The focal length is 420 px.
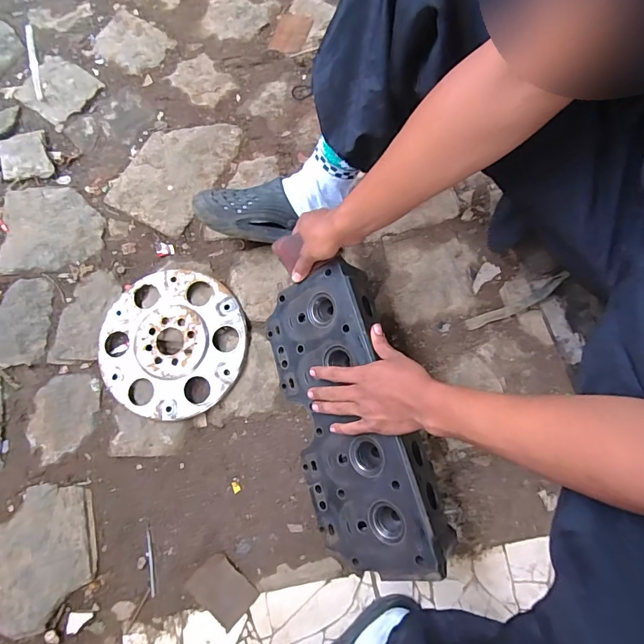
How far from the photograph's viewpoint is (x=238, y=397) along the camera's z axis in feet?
2.372

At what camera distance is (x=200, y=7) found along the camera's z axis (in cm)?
94.6

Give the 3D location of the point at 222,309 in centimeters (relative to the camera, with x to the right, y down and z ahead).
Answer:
(-18.0, -2.2, 74.4)

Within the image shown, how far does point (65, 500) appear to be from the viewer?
2.242 feet

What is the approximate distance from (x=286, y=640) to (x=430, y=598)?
23.1 cm

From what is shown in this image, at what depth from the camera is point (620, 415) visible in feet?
1.115

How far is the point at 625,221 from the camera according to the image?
1.395 feet

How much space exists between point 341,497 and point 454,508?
20.6cm

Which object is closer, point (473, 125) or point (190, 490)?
point (473, 125)

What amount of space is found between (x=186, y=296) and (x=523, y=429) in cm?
57.8

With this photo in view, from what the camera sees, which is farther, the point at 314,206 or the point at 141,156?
the point at 141,156

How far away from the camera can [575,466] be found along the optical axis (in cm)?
34.3

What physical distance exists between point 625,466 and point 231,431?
55.7 centimetres

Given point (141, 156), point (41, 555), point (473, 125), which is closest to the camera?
point (473, 125)

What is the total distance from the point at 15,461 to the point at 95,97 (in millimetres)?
753

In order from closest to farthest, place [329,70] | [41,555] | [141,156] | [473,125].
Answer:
1. [473,125]
2. [329,70]
3. [41,555]
4. [141,156]

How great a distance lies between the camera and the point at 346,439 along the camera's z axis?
598 millimetres

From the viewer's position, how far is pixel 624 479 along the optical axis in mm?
313

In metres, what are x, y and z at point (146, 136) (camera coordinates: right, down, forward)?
(-0.373, -0.394, 0.859)

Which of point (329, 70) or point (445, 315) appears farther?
point (445, 315)

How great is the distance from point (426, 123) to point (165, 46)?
2.656 feet

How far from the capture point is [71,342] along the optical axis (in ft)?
2.415

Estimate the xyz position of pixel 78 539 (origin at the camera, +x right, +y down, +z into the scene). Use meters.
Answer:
(-0.397, 0.353, 0.669)
